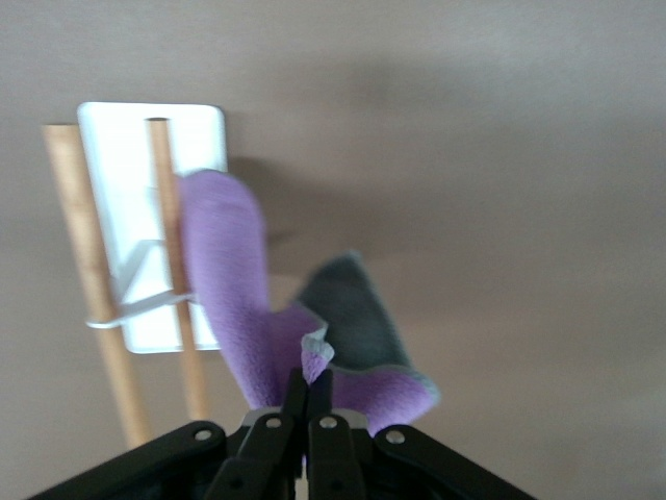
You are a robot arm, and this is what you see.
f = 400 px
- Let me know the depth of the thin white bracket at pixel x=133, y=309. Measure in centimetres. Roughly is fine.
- 26 cm.
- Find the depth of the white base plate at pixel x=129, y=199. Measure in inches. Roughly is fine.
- 14 in.
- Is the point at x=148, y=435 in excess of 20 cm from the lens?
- Yes.
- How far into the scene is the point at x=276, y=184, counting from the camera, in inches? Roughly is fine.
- 14 in.
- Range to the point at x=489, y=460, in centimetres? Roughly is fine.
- 58 cm.
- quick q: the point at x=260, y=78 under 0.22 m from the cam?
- No.
